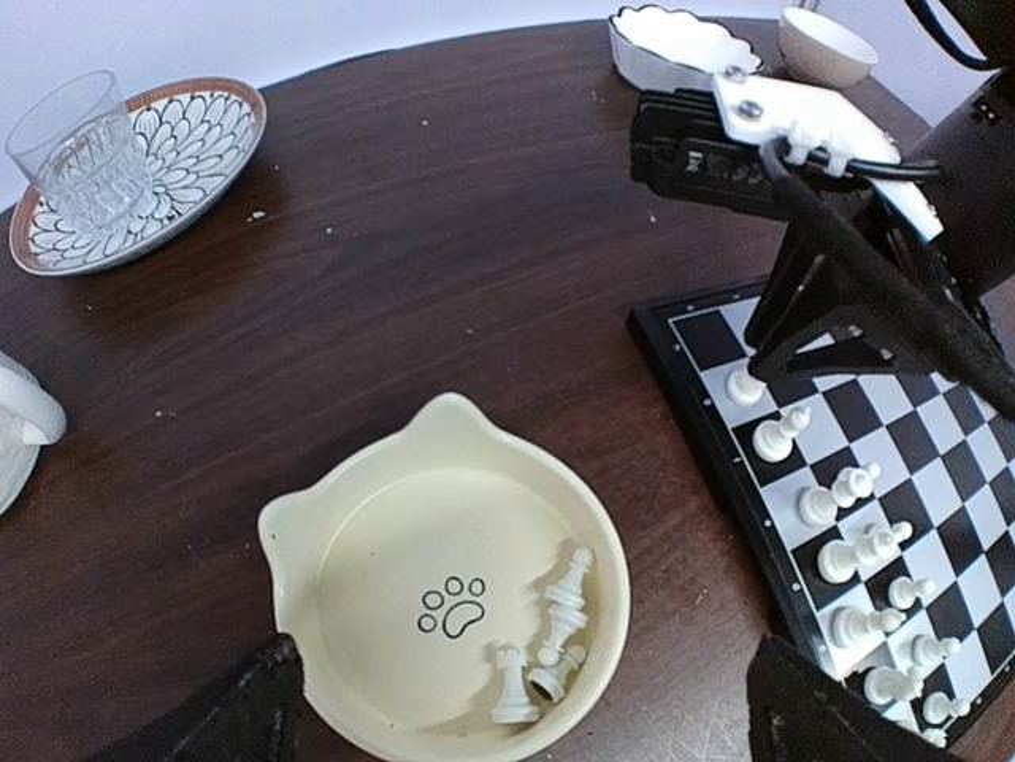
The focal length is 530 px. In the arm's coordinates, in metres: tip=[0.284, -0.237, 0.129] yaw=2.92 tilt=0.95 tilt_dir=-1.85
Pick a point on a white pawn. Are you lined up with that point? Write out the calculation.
White pawn: pixel (773, 437)
Where the gripper would land if lowered vertically: (504, 672)
Offset right in the picture: about 0.120 m
Offset up in the picture: about 0.097 m
Picture right, in the arm's axes = (cos(yaw), sin(yaw)) = (cos(2.92), sin(2.92)) = (-0.976, 0.220)
Picture up, in the arm's axes = (-sin(yaw), cos(yaw)) = (-0.220, -0.976)
Move = offset right * picture right + offset up * picture up = 0.120 * (-0.976, 0.220) + 0.097 * (-0.220, -0.976) = (-0.138, -0.068) m
Goal = tip + move = (0.284, -0.237) + (-0.138, -0.068) = (0.146, -0.305) m
Length of the move = sqrt((-0.138)^2 + (-0.068)^2) = 0.154 m
Lined up (within 0.02 m)? 0.154 >= 0.02, so no
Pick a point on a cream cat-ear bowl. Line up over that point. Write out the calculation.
Cream cat-ear bowl: pixel (414, 562)
Where the gripper would land if lowered vertically: (504, 672)
Offset right in the picture: about -0.036 m
Offset up in the picture: about 0.042 m
Picture right, in the arm's axes = (cos(yaw), sin(yaw)) = (cos(2.92), sin(2.92)) = (-0.976, 0.220)
Picture up, in the arm's axes = (-sin(yaw), cos(yaw)) = (-0.220, -0.976)
Move = offset right * picture right + offset up * picture up = -0.036 * (-0.976, 0.220) + 0.042 * (-0.220, -0.976) = (0.026, -0.049) m
Goal = tip + move = (0.284, -0.237) + (0.026, -0.049) = (0.310, -0.286) m
Length of the move = sqrt(0.026^2 + (-0.049)^2) = 0.055 m
Lined up already (within 0.02 m)? 0.055 >= 0.02, so no
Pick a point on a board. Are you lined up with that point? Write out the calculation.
Board: pixel (942, 448)
Where the gripper would land if lowered vertically: (504, 672)
Offset right in the picture: about 0.248 m
Offset up in the picture: about 0.096 m
Picture right, in the arm's axes = (cos(yaw), sin(yaw)) = (cos(2.92), sin(2.92)) = (-0.976, 0.220)
Picture up, in the arm's axes = (-sin(yaw), cos(yaw)) = (-0.220, -0.976)
Move = offset right * picture right + offset up * picture up = 0.248 * (-0.976, 0.220) + 0.096 * (-0.220, -0.976) = (-0.263, -0.039) m
Goal = tip + move = (0.284, -0.237) + (-0.263, -0.039) = (0.021, -0.276) m
Length of the move = sqrt((-0.263)^2 + (-0.039)^2) = 0.266 m
Lined up (within 0.02 m)? 0.266 >= 0.02, so no
